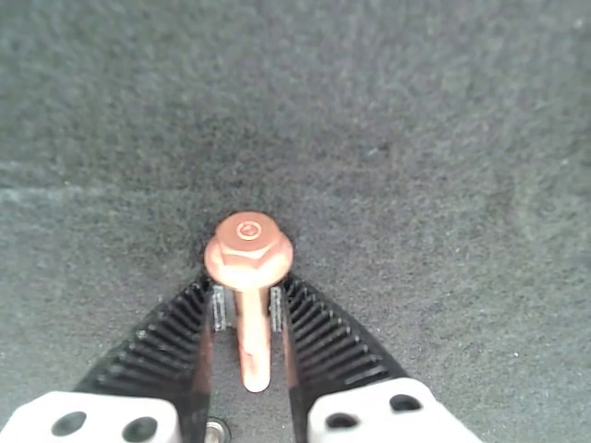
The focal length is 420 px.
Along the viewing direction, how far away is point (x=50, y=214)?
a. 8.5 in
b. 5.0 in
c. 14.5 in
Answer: b
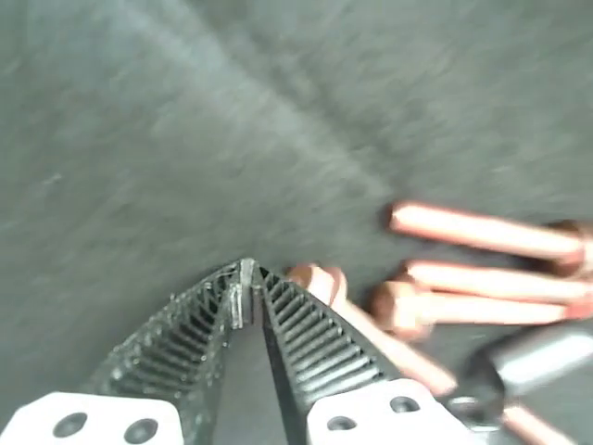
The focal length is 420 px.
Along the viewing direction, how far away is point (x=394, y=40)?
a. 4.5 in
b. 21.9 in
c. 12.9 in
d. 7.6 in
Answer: a
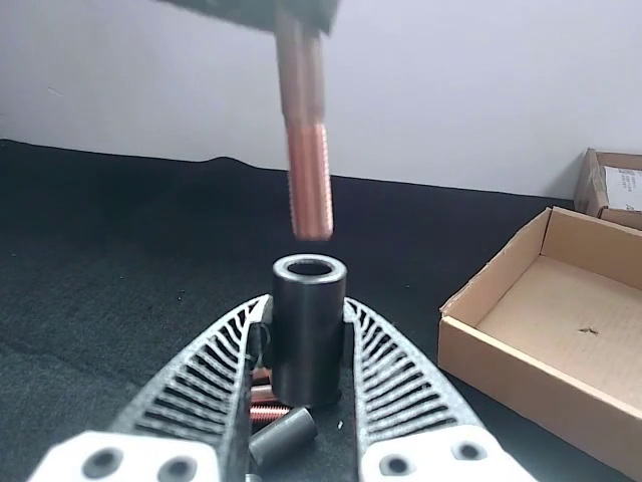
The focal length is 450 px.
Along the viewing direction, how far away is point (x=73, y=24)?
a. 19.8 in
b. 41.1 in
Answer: a
